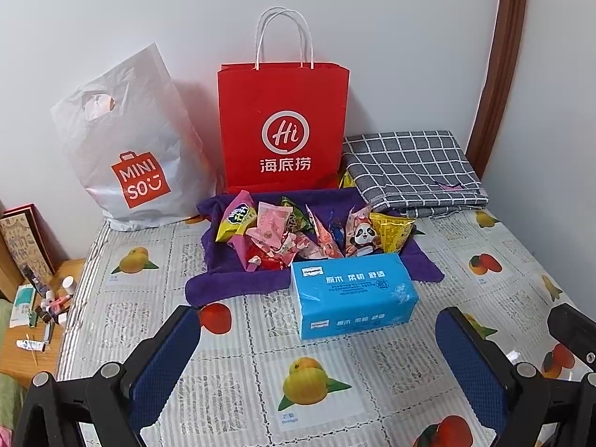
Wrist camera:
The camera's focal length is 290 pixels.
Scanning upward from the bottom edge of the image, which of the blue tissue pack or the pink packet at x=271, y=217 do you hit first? The blue tissue pack.
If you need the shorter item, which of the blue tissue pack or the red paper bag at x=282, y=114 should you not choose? The red paper bag.
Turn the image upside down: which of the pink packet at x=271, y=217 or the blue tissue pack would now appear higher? The blue tissue pack.
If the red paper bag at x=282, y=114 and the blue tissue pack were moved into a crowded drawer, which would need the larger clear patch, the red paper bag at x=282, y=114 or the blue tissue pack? The red paper bag.
